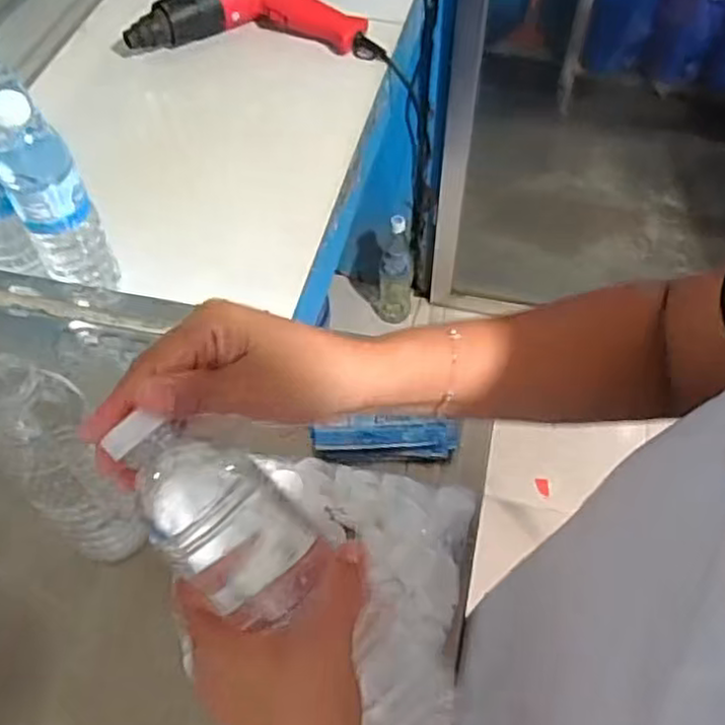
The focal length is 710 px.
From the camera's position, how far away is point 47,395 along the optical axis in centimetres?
40.1

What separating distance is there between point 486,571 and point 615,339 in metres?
1.134

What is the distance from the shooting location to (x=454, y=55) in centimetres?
138.7

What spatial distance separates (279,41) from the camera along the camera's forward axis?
97.9 cm

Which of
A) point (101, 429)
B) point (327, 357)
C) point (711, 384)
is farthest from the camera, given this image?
point (711, 384)

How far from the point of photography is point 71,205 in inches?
24.39

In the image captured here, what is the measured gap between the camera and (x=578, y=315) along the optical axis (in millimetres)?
411

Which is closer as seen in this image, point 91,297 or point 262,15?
point 91,297

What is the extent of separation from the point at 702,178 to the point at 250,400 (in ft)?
6.904

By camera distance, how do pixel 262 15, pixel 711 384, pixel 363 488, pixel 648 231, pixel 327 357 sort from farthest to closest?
pixel 648 231 → pixel 262 15 → pixel 363 488 → pixel 711 384 → pixel 327 357

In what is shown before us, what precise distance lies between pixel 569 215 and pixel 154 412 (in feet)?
6.094

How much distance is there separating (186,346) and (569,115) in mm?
2086

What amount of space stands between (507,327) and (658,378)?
0.325 feet

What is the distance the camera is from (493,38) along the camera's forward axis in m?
2.182

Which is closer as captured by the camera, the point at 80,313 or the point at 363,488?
the point at 363,488

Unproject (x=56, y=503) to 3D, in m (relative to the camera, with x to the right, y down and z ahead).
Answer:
(-0.185, 0.087, 0.437)

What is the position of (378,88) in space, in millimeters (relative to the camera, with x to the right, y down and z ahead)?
(24, -359, 968)

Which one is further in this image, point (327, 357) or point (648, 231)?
point (648, 231)

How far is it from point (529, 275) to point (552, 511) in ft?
1.985

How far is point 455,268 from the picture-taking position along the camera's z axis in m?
1.739

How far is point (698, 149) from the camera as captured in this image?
2091 mm

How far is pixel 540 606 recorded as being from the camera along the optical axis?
14.26 inches

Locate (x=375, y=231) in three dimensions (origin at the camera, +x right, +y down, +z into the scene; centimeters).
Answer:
(3.5, -30.5, 170.4)
